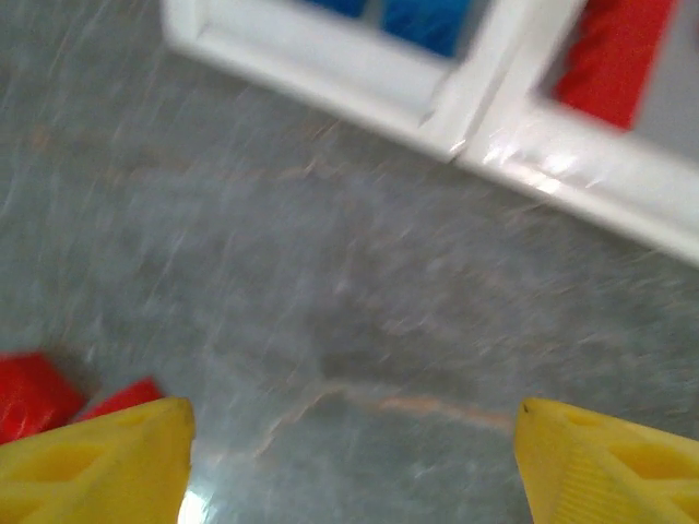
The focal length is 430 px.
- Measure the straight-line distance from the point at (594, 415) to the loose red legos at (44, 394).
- 0.182 meters
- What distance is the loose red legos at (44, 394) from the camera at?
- 0.159 meters
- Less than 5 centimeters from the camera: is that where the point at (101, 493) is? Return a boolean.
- False
